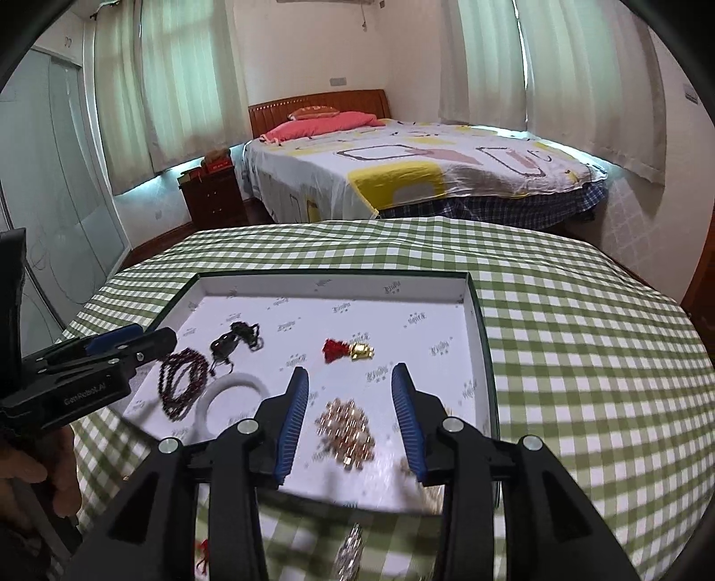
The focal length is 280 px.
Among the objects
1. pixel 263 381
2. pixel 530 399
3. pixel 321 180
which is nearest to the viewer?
pixel 530 399

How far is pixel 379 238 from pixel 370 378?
0.268m

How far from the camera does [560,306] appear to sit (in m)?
0.244

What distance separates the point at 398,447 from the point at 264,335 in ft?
0.557

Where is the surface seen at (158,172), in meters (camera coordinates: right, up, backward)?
(-1.601, 1.140, -1.691)

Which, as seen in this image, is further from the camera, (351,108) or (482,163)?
(351,108)

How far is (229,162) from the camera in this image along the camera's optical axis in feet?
5.873

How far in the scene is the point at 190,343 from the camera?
0.272 m

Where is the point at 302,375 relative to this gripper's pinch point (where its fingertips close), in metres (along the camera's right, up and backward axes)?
(-0.020, 0.008, 0.018)

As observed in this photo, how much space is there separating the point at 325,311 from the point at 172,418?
0.190 metres

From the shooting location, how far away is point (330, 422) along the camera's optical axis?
0.183 meters

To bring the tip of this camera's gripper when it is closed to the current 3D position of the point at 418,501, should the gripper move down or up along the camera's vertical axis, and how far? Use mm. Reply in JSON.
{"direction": "down", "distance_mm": 85}

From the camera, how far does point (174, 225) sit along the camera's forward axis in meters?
2.117

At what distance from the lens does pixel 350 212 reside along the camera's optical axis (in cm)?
50.9

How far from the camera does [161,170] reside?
1686mm

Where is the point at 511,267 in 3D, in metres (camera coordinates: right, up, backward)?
(0.201, 0.049, -0.294)

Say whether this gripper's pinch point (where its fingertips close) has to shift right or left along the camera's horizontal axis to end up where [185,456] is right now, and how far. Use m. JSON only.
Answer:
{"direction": "left", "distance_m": 0.048}

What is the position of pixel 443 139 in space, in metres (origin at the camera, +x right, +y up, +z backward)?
(0.385, 0.682, -0.914)

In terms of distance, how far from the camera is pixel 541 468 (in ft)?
0.158

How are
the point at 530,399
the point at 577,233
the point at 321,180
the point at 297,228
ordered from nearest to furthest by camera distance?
the point at 530,399 → the point at 297,228 → the point at 321,180 → the point at 577,233

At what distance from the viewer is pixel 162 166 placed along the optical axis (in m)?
1.671

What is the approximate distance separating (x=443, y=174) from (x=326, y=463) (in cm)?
58.3

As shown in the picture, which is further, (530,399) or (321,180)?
(321,180)

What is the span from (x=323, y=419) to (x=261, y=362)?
89 mm

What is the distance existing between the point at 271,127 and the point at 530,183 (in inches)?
85.81

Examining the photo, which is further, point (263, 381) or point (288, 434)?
point (263, 381)

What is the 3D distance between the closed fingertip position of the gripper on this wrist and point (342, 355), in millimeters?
108
